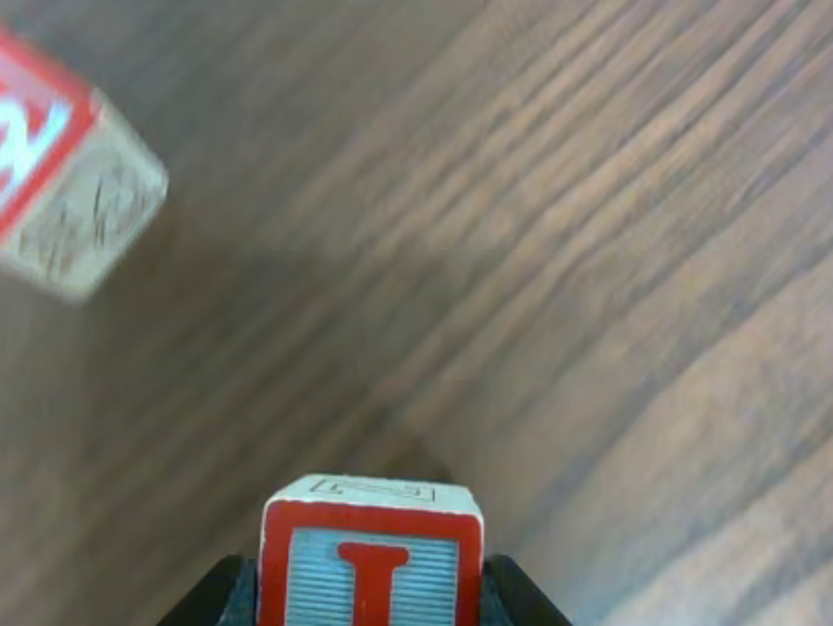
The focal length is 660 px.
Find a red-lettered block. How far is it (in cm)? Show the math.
Pixel: (374, 541)
Edge pixels: (260, 595), (476, 605)
Apparent size = √((476 - 260)² + (605 - 595)²) = 216 px
True size ≈ 2.7 cm
Depth = focal length × true size / apparent size = 660 × 2.7 / 216 = 8.3 cm
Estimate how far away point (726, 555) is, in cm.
11.4
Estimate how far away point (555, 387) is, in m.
0.12
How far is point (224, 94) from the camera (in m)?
0.13
